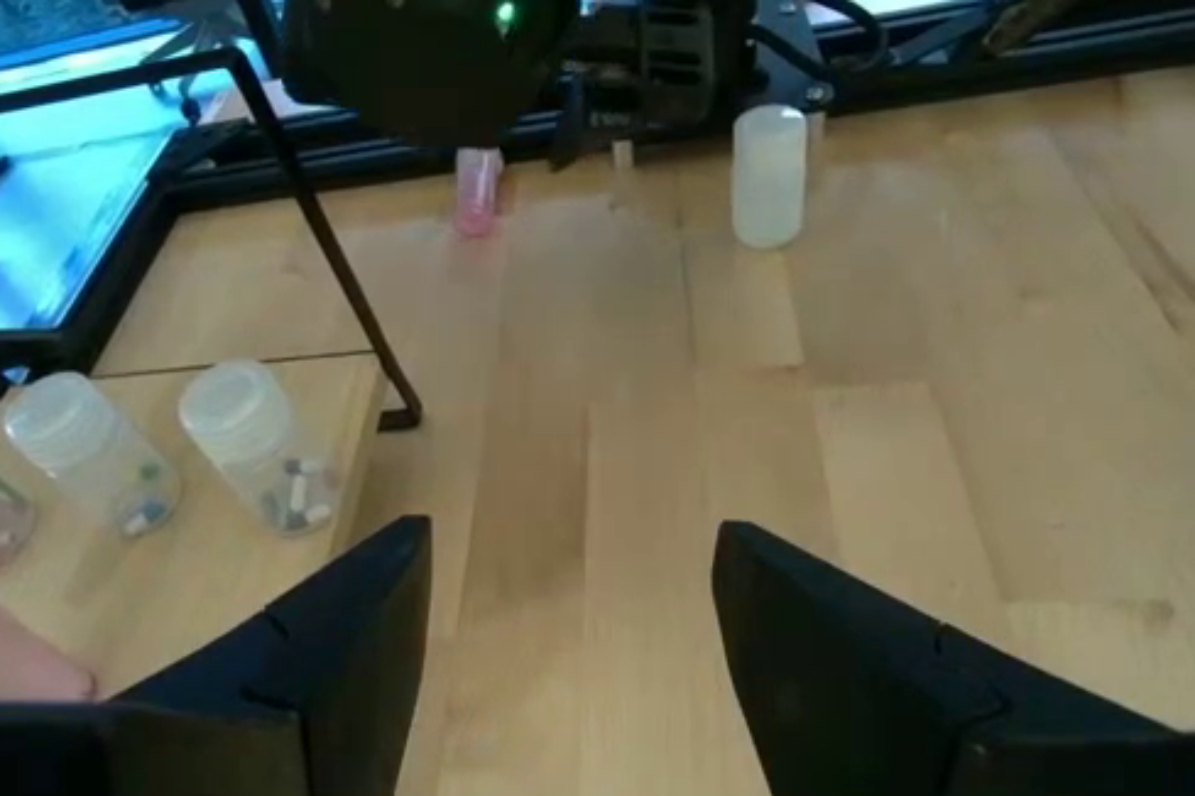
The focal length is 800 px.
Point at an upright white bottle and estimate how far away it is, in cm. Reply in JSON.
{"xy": [767, 172], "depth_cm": 36.2}
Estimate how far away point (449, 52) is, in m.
0.207
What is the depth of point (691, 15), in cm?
34.5
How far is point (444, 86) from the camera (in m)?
0.219
